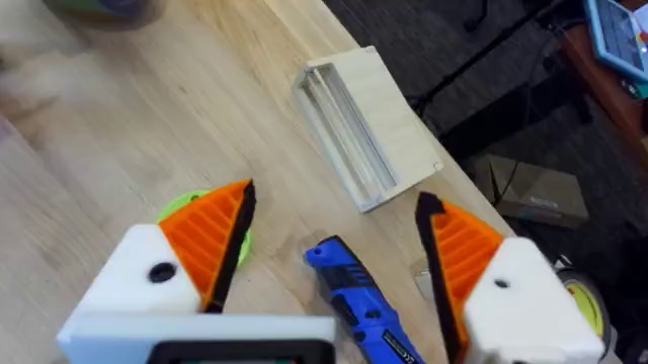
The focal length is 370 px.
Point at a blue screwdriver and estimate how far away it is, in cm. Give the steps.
Pixel: (360, 302)
Edge pixels: (344, 321), (382, 295)
Span in the image = sqrt((382 - 344)^2 + (321 - 295)^2) = 46 px
Real span: about 4.7 cm
Distance = focal length * real span / span in the image = 370 * 4.7 / 46 = 37.8 cm
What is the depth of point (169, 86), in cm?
40.4
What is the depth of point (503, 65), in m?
2.306
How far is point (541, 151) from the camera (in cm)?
215.3
